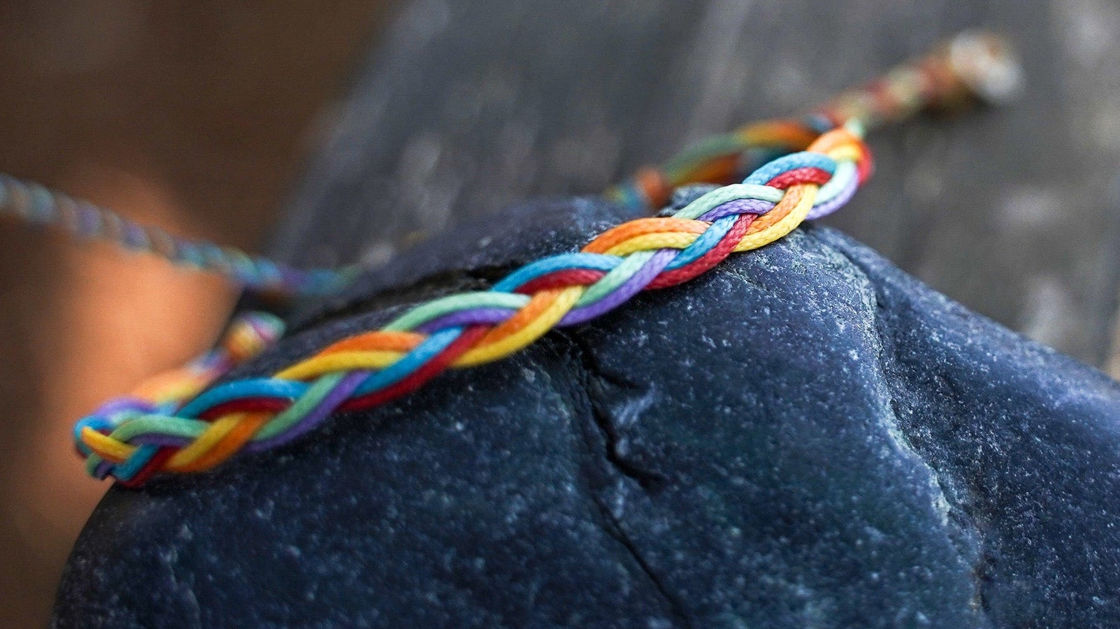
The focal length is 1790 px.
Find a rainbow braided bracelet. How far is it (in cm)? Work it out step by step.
Position in the image: (484, 316)
Opposite edges: (79, 422), (1013, 87)
Span in the image = sqrt((1013 - 79)^2 + (422 - 87)^2) = 992 px
True span: about 7.5 cm
Depth = focal length * true span / span in the image = 1790 * 7.5 / 992 = 13.5 cm
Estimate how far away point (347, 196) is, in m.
0.18
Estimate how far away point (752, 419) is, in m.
0.13
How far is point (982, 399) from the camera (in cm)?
13.8
